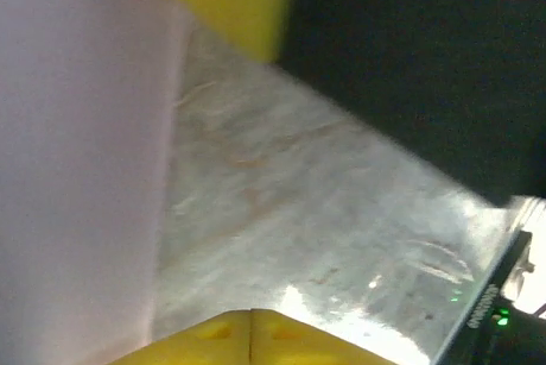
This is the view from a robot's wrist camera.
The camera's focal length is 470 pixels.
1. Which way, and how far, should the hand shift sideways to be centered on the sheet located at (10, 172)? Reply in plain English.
1.4 in left, roughly.
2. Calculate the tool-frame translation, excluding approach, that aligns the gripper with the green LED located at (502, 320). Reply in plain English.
It's 7.1 in right and 6.6 in down.
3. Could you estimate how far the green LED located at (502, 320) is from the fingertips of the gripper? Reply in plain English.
That's about 11.9 in.
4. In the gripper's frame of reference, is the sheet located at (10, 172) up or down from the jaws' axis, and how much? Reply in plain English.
Roughly 1.6 in up.
